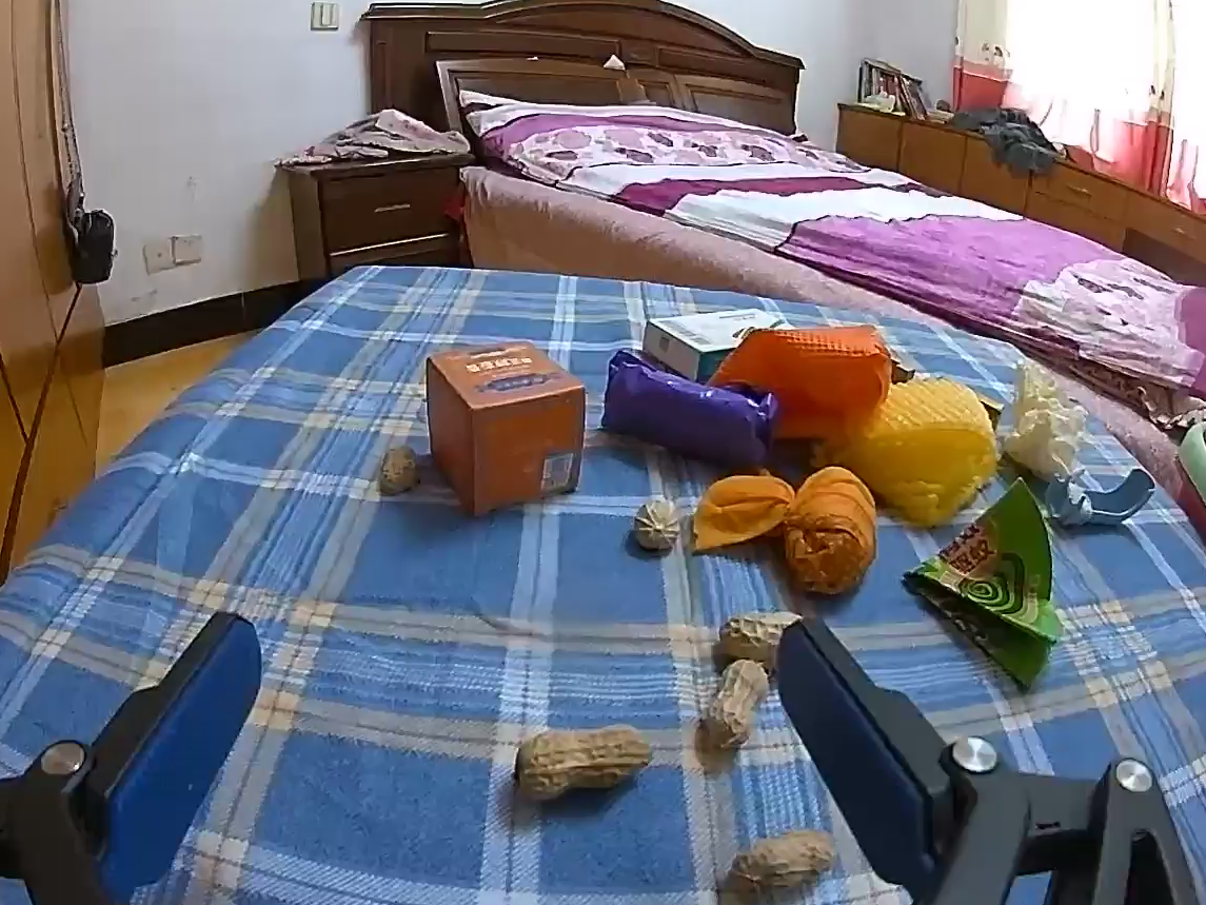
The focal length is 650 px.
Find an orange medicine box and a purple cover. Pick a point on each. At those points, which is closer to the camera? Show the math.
Orange medicine box: at (503, 409), depth ≈ 21.6 cm
Purple cover: at (655, 404), depth ≈ 26.0 cm
Depths: 21.6 < 26.0
Closer to the camera: orange medicine box
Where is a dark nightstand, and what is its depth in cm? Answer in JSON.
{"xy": [362, 209], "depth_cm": 159.3}
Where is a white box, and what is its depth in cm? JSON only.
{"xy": [696, 342], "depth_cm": 32.8}
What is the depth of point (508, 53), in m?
1.890
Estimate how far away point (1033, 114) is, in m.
2.217
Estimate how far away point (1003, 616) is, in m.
0.161
